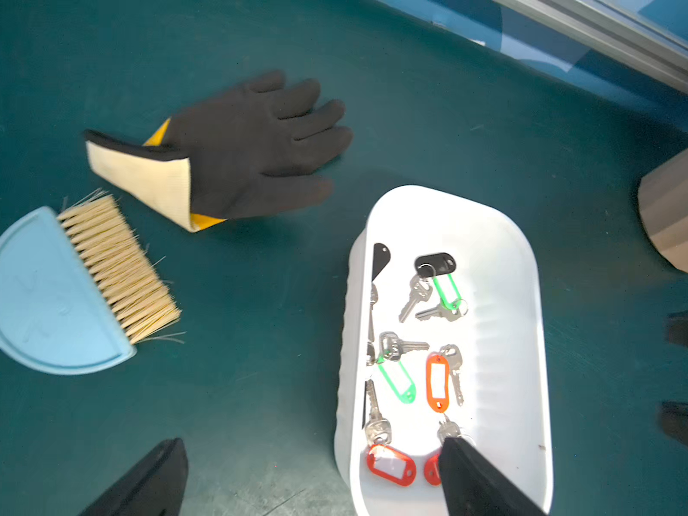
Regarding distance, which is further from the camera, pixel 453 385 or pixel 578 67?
pixel 578 67

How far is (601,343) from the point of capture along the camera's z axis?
0.367 metres

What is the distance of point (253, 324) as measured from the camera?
0.227 metres

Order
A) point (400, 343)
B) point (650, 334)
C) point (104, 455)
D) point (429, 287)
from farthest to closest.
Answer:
point (650, 334) → point (429, 287) → point (400, 343) → point (104, 455)

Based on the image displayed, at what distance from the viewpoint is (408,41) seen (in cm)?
36.8

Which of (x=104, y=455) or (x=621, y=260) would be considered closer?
(x=104, y=455)

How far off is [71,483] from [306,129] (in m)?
0.303

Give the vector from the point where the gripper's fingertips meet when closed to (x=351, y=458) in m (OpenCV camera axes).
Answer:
(0.014, 0.059, 0.080)

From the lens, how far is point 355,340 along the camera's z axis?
0.200 m

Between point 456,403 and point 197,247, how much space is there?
264 mm

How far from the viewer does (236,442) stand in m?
0.203

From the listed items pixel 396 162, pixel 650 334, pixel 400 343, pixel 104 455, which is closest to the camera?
pixel 104 455

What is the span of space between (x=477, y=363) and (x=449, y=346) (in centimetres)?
3.0

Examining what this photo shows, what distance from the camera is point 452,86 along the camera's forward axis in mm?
378

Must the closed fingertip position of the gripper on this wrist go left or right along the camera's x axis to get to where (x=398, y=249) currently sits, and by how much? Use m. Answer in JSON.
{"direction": "right", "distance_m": 0.061}

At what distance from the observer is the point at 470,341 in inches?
11.45

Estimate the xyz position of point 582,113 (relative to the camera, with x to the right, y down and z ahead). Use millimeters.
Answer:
(333, -190, 459)

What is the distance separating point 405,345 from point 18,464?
11.40 inches

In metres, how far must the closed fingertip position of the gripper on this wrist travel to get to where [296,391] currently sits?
0.147

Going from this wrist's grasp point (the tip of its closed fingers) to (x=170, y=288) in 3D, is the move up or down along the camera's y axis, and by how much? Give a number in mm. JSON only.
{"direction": "up", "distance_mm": 33}

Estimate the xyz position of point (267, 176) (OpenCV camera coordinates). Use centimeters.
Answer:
(-6.5, -6.2, 23.6)

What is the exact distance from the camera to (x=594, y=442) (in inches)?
12.96

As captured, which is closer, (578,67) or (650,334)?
(650,334)

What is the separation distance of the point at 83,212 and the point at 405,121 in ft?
1.031

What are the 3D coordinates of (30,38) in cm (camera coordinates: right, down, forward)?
(-25.4, -16.8, 21.7)

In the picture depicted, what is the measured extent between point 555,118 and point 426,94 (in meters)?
0.203

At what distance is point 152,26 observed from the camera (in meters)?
0.256
